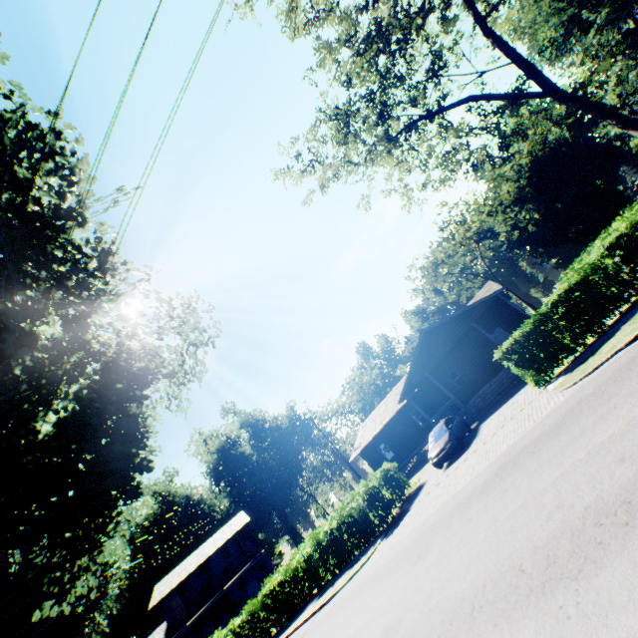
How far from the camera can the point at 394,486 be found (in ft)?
64.1

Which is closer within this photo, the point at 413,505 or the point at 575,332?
the point at 575,332

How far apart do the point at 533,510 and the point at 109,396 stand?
11.6 m

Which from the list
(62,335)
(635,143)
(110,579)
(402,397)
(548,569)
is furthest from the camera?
(635,143)

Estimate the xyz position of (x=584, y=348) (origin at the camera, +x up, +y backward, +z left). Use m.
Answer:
(-1.13, -12.24, -10.20)

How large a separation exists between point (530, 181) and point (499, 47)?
1439 inches

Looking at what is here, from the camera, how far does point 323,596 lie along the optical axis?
1584 centimetres

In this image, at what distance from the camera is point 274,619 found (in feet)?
62.1

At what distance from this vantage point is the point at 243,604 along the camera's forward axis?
106ft

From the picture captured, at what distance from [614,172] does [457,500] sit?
60.5 m

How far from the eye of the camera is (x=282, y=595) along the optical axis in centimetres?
1914

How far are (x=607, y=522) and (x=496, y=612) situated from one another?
81.6 inches

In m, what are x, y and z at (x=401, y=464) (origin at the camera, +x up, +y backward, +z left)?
(-13.75, -30.23, -7.79)

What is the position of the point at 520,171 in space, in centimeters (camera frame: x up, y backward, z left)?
(2045, -4438, -2808)

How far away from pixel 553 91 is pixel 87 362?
898 inches

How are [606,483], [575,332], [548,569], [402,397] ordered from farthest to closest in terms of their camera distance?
[402,397], [575,332], [606,483], [548,569]

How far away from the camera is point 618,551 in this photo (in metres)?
3.83

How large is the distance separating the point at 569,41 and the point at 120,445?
207ft

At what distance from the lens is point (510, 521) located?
6.53 metres

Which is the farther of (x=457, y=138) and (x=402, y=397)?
(x=402, y=397)

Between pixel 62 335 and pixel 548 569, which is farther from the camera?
pixel 62 335

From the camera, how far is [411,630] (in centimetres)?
635

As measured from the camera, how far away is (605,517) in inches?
175
